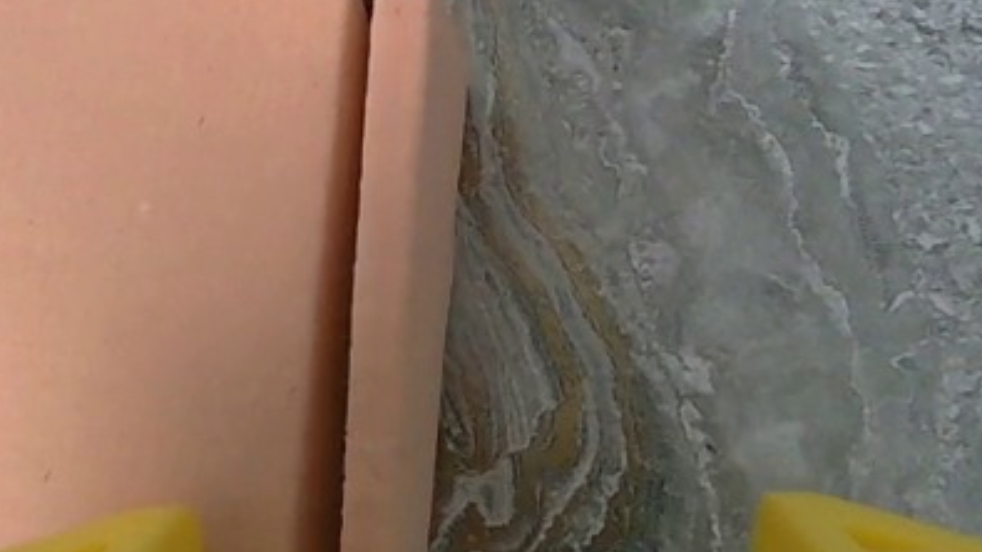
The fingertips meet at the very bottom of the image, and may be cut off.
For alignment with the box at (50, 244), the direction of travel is left.
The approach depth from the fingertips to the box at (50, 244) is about 0.021 metres.
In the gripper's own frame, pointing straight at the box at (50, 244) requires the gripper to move up.
